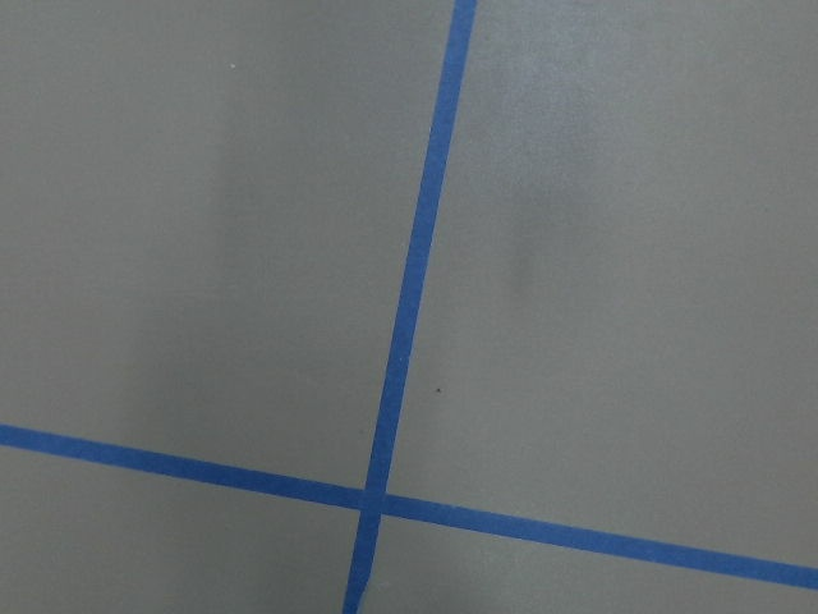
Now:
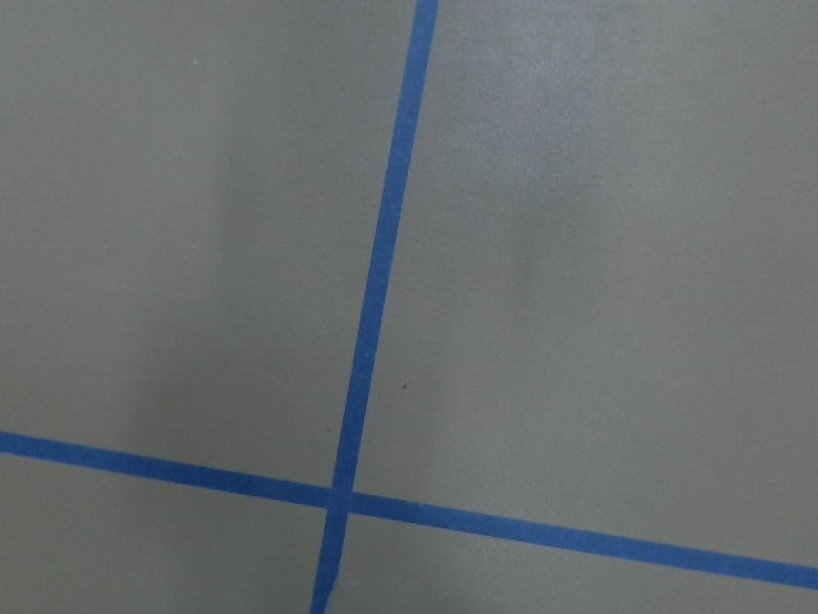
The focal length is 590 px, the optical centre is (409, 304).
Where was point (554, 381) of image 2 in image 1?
[585, 386]
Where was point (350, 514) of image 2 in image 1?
[384, 516]
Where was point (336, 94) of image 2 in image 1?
[373, 99]
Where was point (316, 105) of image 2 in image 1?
[352, 110]
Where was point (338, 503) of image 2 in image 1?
[371, 505]
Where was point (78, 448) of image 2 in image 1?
[113, 448]
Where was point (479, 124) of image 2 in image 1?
[515, 131]
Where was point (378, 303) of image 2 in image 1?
[413, 308]
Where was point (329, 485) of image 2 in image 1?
[362, 487]
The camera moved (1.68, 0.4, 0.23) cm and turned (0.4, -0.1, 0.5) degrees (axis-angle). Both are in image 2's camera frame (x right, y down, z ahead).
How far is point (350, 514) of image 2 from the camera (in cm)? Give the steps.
Same point in image 1: (384, 516)
Lens distortion: small
Without the rotation = (384, 516) rotated by (-0.4, 0.1, -0.5) degrees = (387, 521)
Shift in x = 387 - 350 = 37 px
Pixels from centre = 387 - 409 = -22 px
Depth = (focal length × move right - pixels from centre × move ahead) / shift = (590 × 1.68 - (-22) × 0.23) / 37 = (991.2 - (-5.06)) / 37 = 996.26 / 37 = 26.9 cm
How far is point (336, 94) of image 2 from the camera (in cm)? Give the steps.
Same point in image 1: (373, 99)
Lens distortion: small
Without the rotation = (373, 99) rotated by (-0.4, 0.1, -0.5) degrees = (372, 104)
Shift in x = 372 - 336 = 36 px
Pixels from centre = 372 - 409 = -37 px
Depth = (focal length × move right - pixels from centre × move ahead) / shift = (590 × 1.68 - (-37) × 0.23) / 36 = (991.2 - (-8.51)) / 36 = 999.71 / 36 = 27.8 cm
